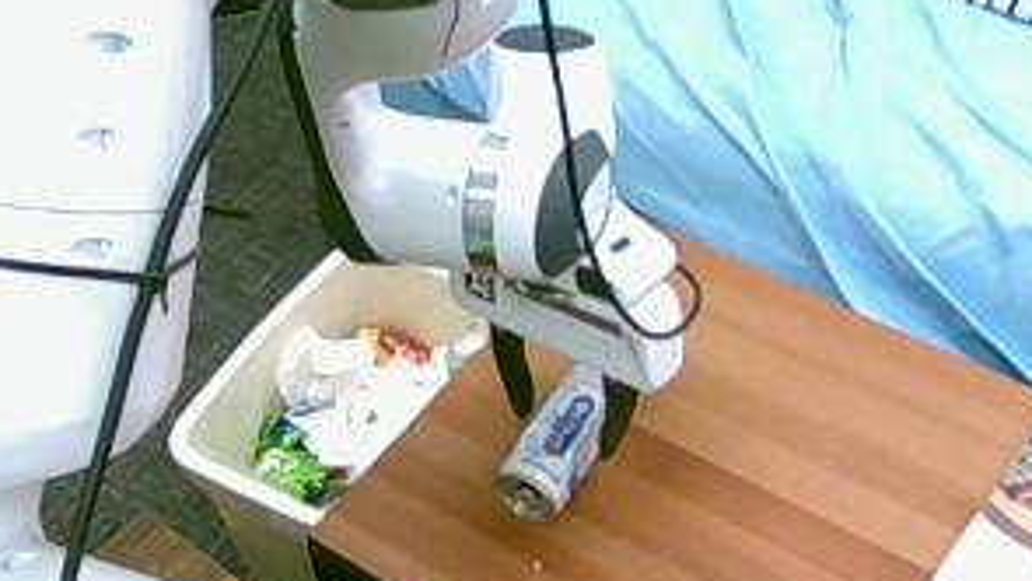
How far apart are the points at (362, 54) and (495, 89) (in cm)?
21.8
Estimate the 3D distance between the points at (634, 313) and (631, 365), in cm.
5.3
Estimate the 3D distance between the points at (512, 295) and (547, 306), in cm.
3.5
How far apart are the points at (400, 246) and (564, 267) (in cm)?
10.4
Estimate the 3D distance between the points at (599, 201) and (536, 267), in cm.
5.8
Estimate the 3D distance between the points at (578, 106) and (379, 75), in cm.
19.7
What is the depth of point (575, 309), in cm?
101.8
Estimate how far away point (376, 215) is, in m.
0.868
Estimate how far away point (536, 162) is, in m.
0.850
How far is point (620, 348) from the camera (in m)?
1.002
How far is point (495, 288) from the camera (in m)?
1.063
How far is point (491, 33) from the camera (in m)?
0.676
